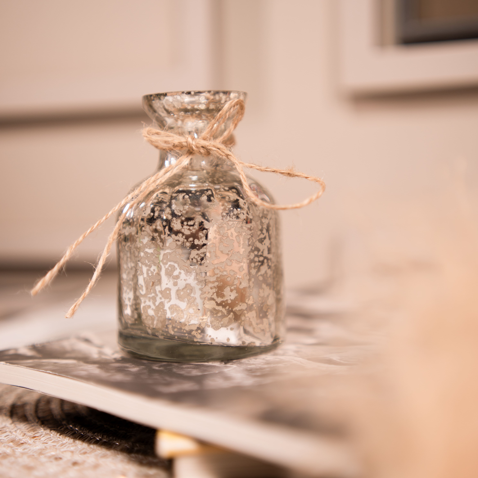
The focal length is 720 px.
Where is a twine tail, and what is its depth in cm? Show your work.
Position in the image: (119, 222)
Edges: (65, 316), (187, 154)
Size in pixels = √((187 - 65)² + (316 - 154)²) = 203 px
Actual size ≈ 7.7 cm
Depth = focal length × actual size / size in pixels = 720 × 7.7 / 203 = 27.3 cm
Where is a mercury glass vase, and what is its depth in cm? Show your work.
Position in the image: (198, 253)
Edges: (192, 92), (204, 360)
Size in pixels = √((204 - 192)² + (360 - 92)²) = 268 px
Actual size ≈ 10.0 cm
Depth = focal length × actual size / size in pixels = 720 × 10.0 / 268 = 26.9 cm
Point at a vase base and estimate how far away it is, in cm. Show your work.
Position in the image: (187, 349)
Edges: (119, 345), (273, 349)
Size in pixels = √((273 - 119)² + (349 - 345)²) = 154 px
Actual size ≈ 5.7 cm
Depth = focal length × actual size / size in pixels = 720 × 5.7 / 154 = 26.6 cm
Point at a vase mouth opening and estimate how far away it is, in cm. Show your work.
Position in the image: (188, 109)
Edges: (148, 114), (244, 100)
Size in pixels = √((244 - 148)² + (114 - 100)²) = 97 px
Actual size ≈ 3.7 cm
Depth = focal length × actual size / size in pixels = 720 × 3.7 / 97 = 27.5 cm
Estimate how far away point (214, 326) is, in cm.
26.3
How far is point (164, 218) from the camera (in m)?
0.266
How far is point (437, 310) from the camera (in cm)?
23.0
